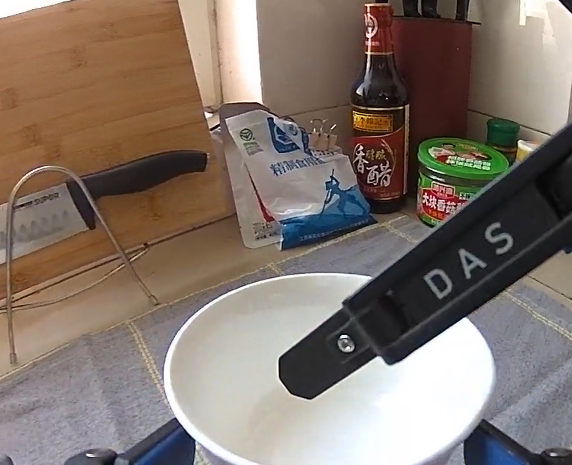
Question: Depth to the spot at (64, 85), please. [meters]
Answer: ~0.399 meters

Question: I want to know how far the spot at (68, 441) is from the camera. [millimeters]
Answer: ~292 millimeters

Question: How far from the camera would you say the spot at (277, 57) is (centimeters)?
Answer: ~55.3 centimeters

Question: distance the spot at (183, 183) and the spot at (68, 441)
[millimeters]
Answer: ~250 millimeters

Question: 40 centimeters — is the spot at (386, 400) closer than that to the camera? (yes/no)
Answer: yes

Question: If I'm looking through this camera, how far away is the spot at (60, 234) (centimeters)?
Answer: ~39.2 centimeters

